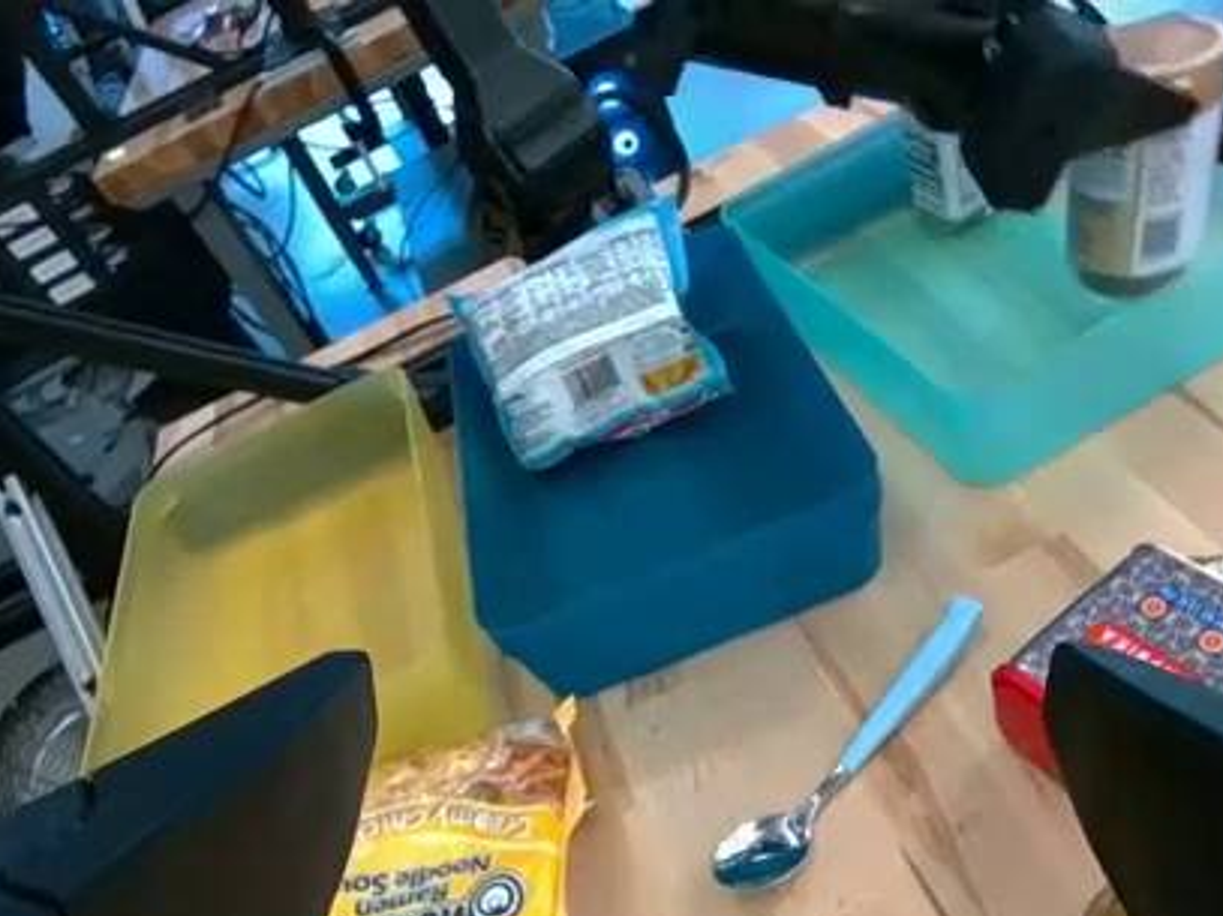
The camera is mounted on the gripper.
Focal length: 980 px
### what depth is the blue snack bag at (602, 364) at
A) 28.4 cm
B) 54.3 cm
B

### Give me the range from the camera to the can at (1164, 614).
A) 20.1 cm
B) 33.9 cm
B

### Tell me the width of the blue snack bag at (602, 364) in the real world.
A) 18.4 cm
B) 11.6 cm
B

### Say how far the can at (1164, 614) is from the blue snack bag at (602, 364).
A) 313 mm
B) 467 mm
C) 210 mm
A

